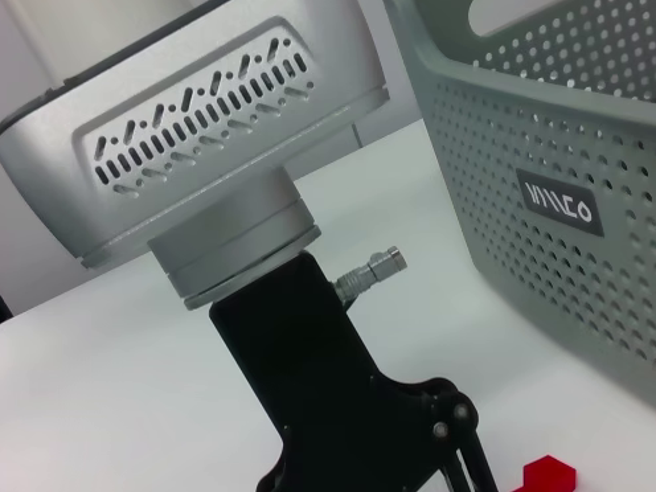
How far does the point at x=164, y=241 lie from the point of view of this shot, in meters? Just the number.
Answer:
0.251
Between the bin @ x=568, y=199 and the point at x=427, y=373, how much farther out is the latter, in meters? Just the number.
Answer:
0.106
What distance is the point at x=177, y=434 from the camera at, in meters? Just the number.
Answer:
0.478
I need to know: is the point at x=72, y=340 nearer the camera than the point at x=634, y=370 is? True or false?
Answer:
False
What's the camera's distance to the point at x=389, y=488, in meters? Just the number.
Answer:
0.267
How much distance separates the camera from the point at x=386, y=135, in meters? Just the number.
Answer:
0.795
